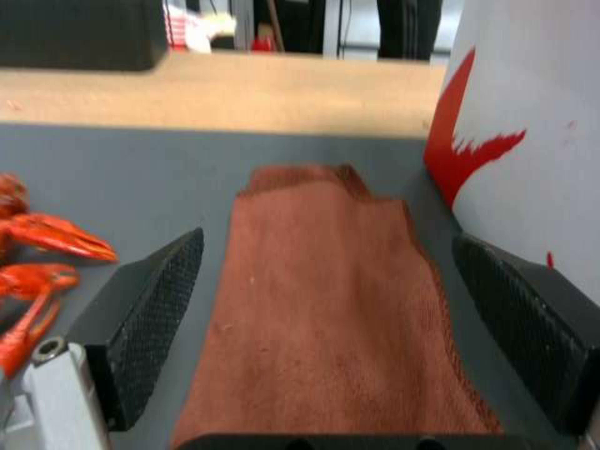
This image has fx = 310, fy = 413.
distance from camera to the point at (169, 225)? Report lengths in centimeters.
Estimated at 24.3 centimeters.
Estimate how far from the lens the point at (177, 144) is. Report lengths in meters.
Maybe 0.324 meters.
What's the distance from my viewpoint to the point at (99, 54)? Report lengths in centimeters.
It's about 45.9 centimeters away.
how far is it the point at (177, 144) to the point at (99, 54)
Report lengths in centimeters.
Around 25.5 centimeters, point to point.
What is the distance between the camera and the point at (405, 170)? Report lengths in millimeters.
I'd estimate 307 millimeters.
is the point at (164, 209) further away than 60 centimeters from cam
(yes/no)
no
